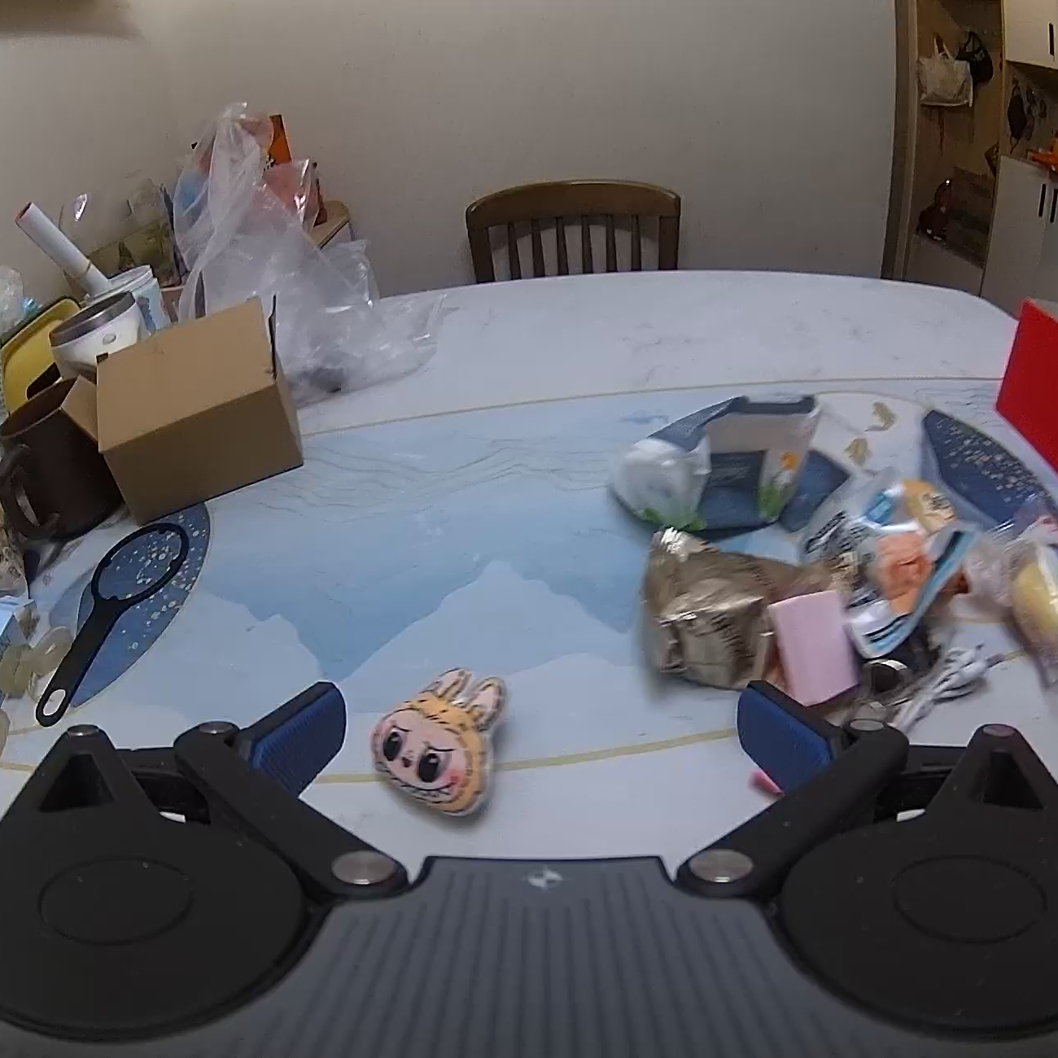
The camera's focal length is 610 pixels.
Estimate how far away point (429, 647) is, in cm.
28.7
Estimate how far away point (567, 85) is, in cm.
99.6
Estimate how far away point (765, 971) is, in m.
0.043
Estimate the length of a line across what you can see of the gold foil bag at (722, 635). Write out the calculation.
True size ≈ 6.0 cm
Edge pixels: (709, 687), (743, 554)
Size in the image = sqrt((743 - 709)^2 + (687 - 554)^2) = 137 px
